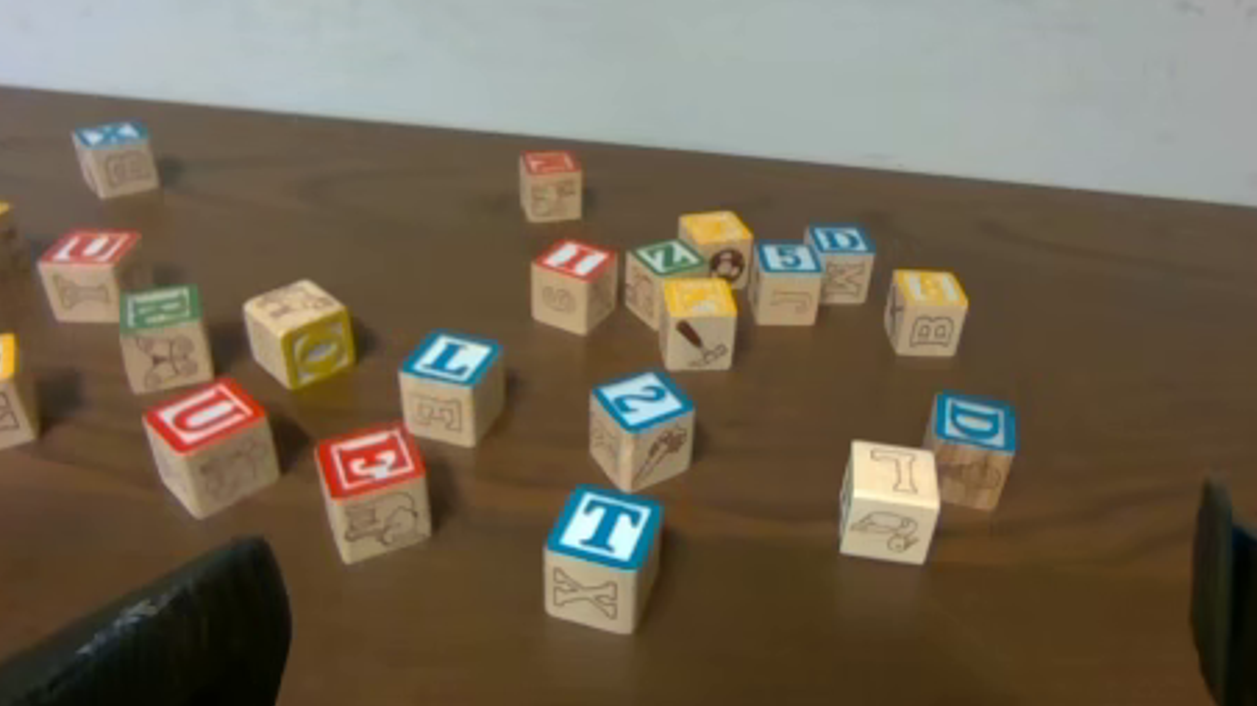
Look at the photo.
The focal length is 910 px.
**Were this image turned on its side counterclockwise, would the red-lettered block at pixel (374, 471) be shown below or above the cube at pixel (604, 540)?**
below

**If you walked around to the far side and faced the camera, would the red-lettered block at pixel (374, 471) be on your left or right relative to the cube at pixel (604, 540)?**
right

